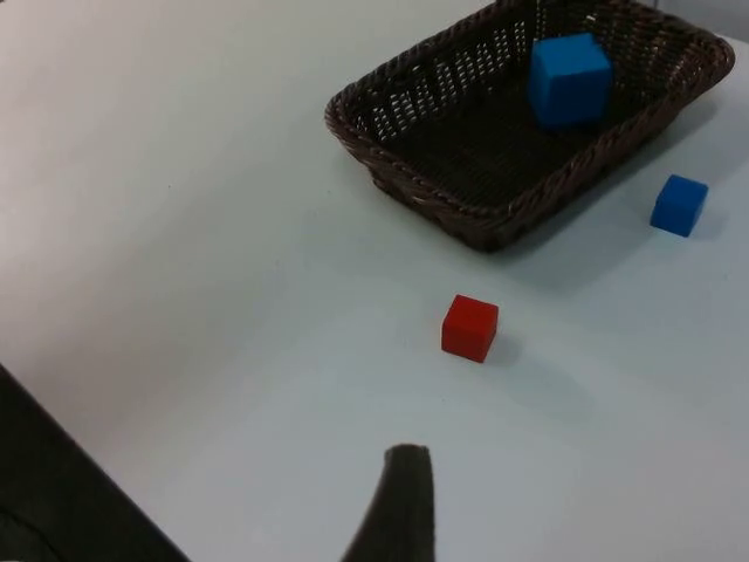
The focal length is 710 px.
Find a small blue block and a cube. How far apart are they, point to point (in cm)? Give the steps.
Small blue block: pixel (679, 204), depth ≈ 51.4 cm
Cube: pixel (569, 80), depth ≈ 56.2 cm
Gap in the image plane ≈ 12.3 cm
Depth gap = 56.2 - 51.4 = 4.8 cm
Distance = √(gap in the image plane² + depth gap²) = √(12.3² + 4.8²) = 13.2 cm
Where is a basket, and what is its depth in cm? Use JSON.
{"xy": [410, 176], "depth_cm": 50.2}
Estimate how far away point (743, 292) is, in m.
0.495
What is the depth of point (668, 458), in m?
0.418
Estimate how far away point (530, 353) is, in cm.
47.2
